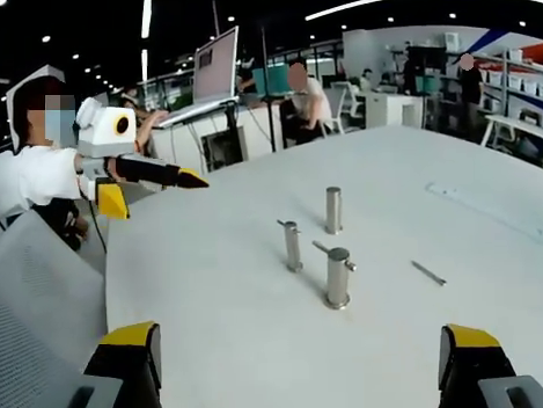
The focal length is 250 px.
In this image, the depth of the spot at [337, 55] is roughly 488.3 cm.
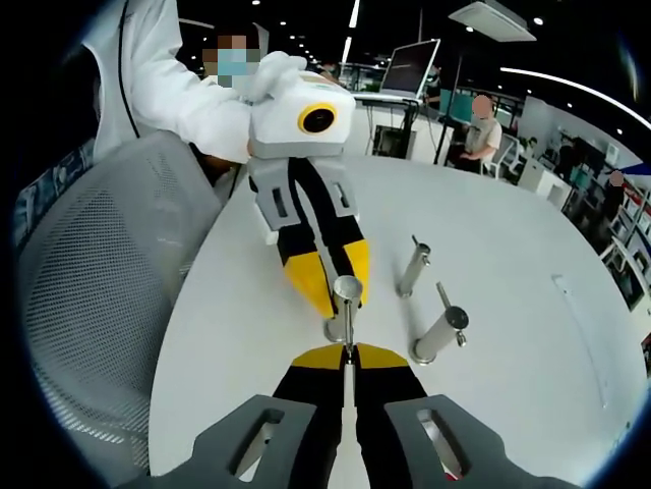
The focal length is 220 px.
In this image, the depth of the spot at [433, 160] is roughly 186.1 cm.
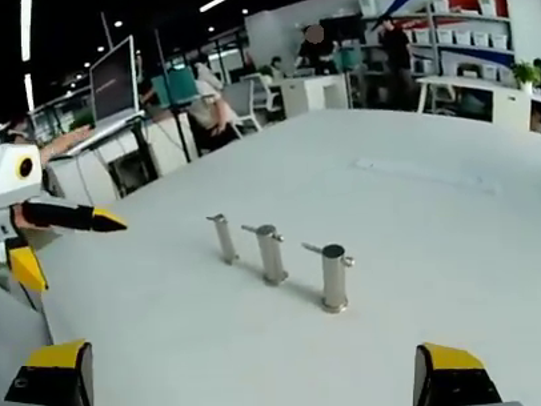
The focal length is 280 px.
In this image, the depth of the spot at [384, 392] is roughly 16.2 cm.
